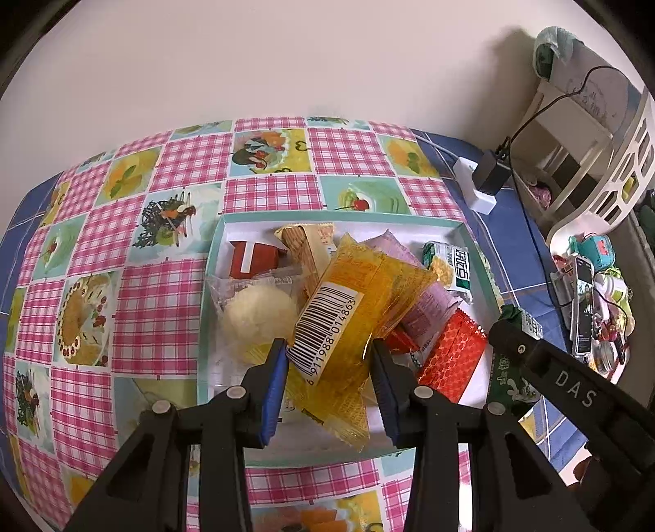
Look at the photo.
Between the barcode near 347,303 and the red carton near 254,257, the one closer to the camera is the barcode.
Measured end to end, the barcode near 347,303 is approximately 4 centimeters.
